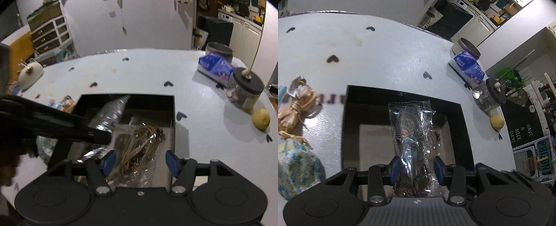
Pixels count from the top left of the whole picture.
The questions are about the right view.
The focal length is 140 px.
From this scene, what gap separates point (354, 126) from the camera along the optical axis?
0.204m

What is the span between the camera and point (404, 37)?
0.386 meters

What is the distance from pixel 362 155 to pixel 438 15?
1.230 meters

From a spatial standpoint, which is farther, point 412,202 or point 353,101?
point 353,101

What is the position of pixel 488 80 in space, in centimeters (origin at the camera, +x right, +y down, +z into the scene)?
(21.9, -10.6, 37.5)

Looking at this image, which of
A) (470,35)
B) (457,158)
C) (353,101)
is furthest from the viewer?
(470,35)

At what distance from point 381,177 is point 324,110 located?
18.0cm

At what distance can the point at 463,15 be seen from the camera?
37.85 inches

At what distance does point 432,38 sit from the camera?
1.540ft

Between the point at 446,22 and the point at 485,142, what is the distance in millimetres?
1150

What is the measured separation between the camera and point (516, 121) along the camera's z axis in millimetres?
1257

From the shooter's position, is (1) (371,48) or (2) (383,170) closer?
(2) (383,170)

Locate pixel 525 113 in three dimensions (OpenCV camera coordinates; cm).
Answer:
(119.5, -4.0, 115.6)

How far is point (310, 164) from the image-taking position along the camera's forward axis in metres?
0.124

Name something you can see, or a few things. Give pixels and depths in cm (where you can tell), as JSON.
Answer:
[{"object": "white counter", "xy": [381, 54], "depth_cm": 30.6}, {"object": "gold fabric pouch", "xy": [293, 109]}, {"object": "clear plastic packet", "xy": [412, 140]}, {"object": "black lid", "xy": [493, 95], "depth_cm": 35.8}, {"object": "round tin", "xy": [468, 47], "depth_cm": 47.4}, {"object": "open black box", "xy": [463, 126], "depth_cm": 23.6}]

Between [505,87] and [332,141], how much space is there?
1.873 m

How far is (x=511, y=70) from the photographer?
1.320m

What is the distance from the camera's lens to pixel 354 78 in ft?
0.804
